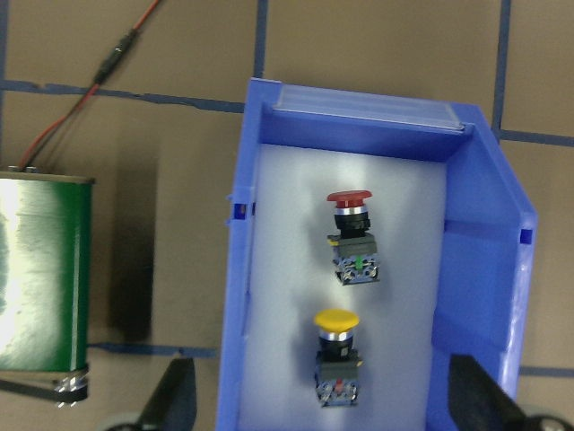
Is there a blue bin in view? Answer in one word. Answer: Yes
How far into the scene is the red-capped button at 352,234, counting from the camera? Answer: 371 mm
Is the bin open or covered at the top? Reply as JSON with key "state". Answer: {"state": "open"}
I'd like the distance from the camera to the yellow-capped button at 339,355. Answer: 376 mm
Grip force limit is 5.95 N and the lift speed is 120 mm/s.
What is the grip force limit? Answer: 5.95 N
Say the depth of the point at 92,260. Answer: 414 mm
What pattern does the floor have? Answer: Tan tiles with dark grout lines
